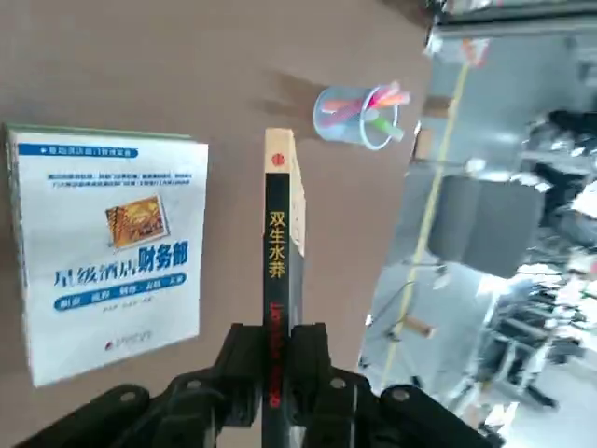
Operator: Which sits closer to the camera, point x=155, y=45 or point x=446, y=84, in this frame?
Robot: point x=155, y=45
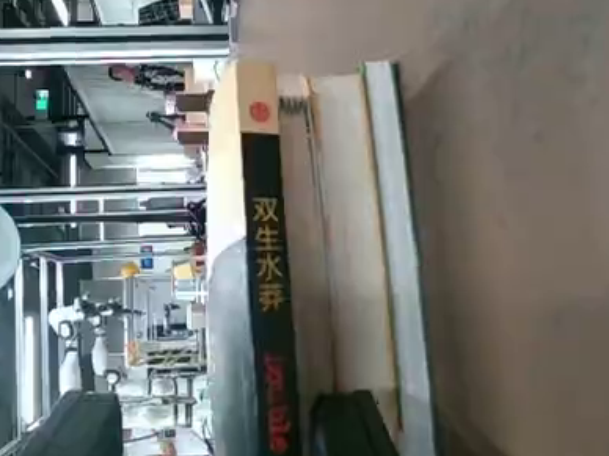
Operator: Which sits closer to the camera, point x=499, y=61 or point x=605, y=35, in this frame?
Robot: point x=605, y=35
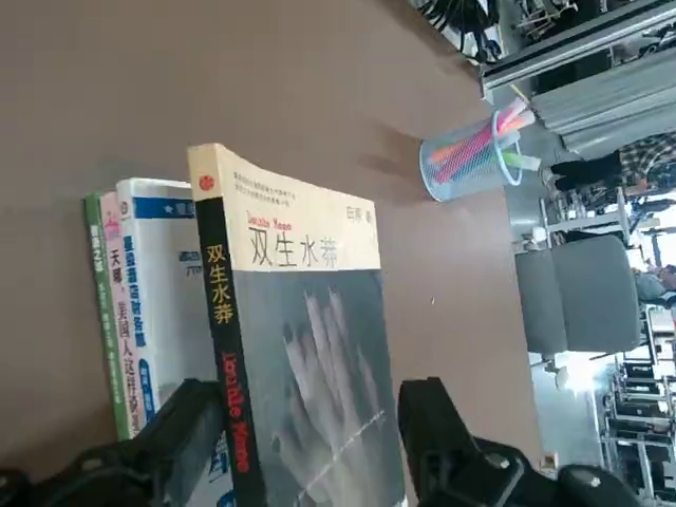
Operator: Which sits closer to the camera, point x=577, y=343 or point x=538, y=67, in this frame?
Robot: point x=538, y=67
